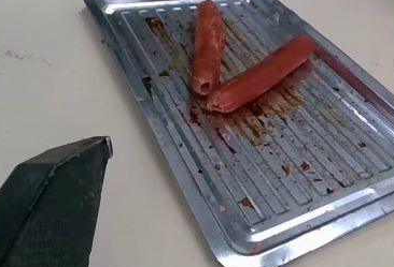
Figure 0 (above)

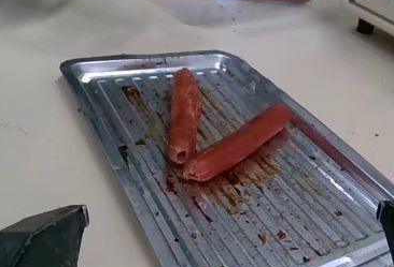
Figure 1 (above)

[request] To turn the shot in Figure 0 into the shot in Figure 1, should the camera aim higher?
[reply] yes
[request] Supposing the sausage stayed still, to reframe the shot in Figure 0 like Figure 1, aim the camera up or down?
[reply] up
